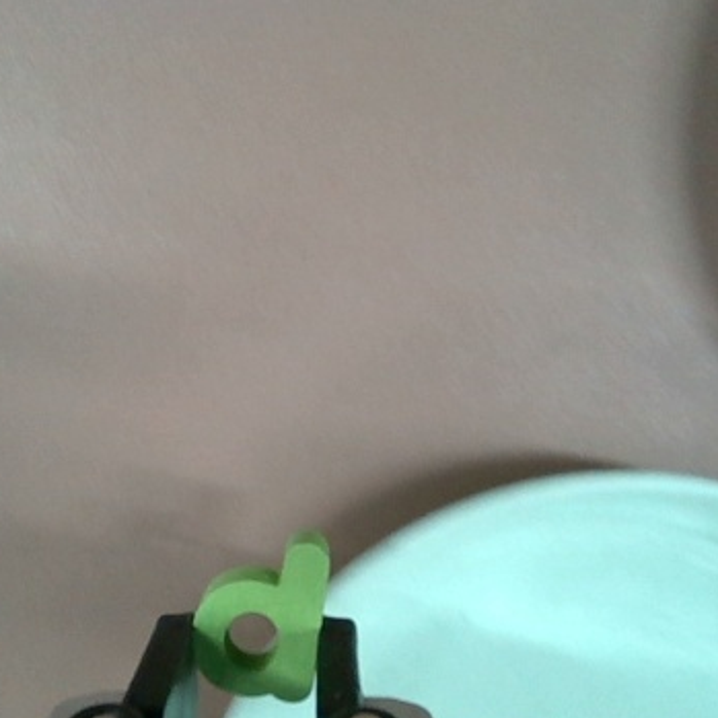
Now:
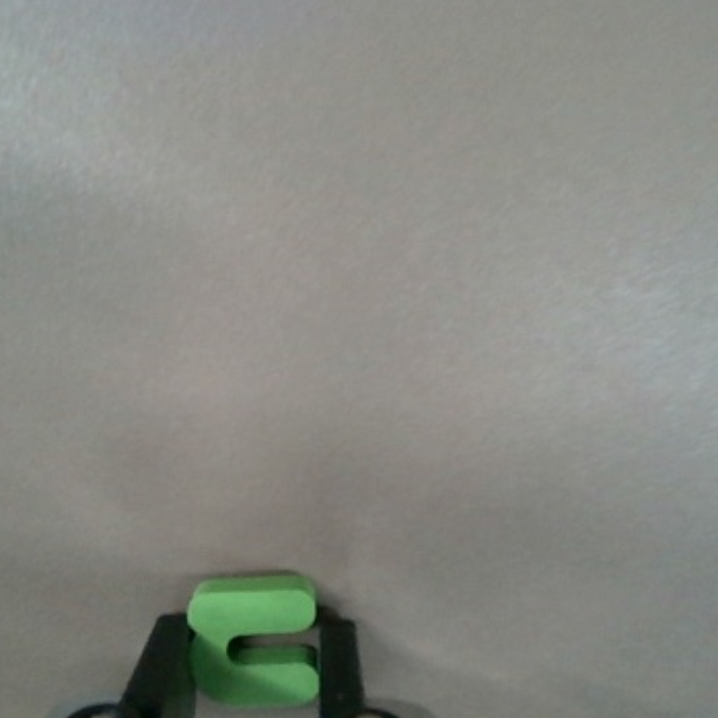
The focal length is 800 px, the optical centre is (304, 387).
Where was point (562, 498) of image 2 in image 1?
out of view
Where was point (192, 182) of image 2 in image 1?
out of view
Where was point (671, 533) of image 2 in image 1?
[84, 390]
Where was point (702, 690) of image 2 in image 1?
[132, 514]
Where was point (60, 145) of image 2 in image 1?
out of view
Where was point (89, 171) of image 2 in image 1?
out of view
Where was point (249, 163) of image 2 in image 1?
out of view
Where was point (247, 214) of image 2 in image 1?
out of view
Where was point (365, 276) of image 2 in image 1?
out of view
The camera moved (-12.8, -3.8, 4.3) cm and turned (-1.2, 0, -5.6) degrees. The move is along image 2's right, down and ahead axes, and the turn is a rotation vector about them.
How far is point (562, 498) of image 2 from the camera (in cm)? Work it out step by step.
Match in image 1: out of view, so can't triangulate
Depth by eye ≈ 15.7 cm
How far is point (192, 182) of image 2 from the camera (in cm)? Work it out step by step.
Match in image 1: out of view, so can't triangulate
Depth by eye ≈ 14.9 cm
